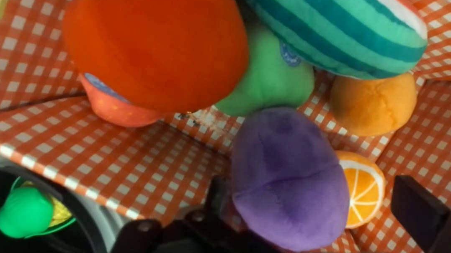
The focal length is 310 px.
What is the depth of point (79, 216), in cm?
15.2
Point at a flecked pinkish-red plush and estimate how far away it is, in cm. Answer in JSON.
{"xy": [116, 110], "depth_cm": 17.9}
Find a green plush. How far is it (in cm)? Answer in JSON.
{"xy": [269, 73], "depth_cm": 17.0}
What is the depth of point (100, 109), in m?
0.182
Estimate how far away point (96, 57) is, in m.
0.117
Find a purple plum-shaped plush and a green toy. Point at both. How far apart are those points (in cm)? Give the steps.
Purple plum-shaped plush: at (290, 174), depth ≈ 14.3 cm
Green toy: at (24, 211), depth ≈ 19.6 cm
Offset across the image ≈ 16.5 cm
Depth offset = 19.6 − 14.3 = 5.3 cm
Straight-line distance = √(offset across the image² + depth offset²) = √(16.5² + 5.3²) = 17.3 cm
